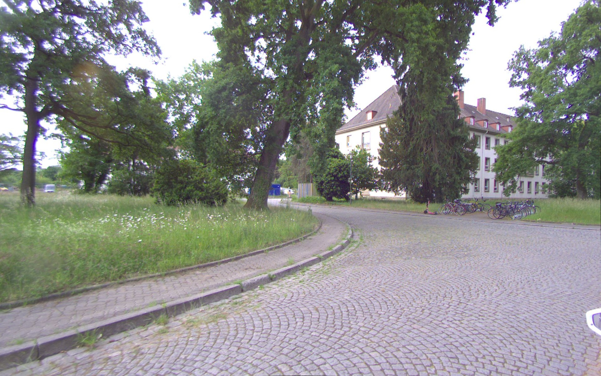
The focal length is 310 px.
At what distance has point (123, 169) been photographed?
37463 mm

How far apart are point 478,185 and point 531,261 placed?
170ft

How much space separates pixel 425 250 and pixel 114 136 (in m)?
23.7

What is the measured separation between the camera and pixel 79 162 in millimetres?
36804

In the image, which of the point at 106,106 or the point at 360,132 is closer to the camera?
the point at 106,106

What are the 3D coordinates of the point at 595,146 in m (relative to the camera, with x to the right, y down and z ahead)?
(33.02, -4.77, 34.75)

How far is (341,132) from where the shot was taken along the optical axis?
55.3 metres

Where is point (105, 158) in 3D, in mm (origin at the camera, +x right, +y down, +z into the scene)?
(-28165, -4354, 44036)

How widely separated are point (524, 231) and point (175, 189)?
2046cm

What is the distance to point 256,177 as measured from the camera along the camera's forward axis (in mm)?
18008

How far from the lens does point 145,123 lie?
19.7m

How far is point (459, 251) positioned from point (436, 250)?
23.4 inches

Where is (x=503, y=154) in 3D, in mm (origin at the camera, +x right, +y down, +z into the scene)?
(25263, -4275, 38875)

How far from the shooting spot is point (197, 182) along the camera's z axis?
23.8 m

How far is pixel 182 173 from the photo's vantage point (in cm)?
2231

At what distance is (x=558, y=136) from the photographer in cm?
3363

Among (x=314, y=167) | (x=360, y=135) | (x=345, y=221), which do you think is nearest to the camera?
(x=314, y=167)

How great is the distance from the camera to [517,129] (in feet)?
117

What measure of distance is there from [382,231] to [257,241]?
230 inches

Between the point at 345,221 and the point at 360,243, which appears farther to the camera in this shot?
the point at 345,221

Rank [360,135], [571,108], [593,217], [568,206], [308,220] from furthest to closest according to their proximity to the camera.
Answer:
[360,135], [571,108], [568,206], [593,217], [308,220]

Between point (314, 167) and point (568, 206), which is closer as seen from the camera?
point (314, 167)

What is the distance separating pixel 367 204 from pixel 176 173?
17.6 m
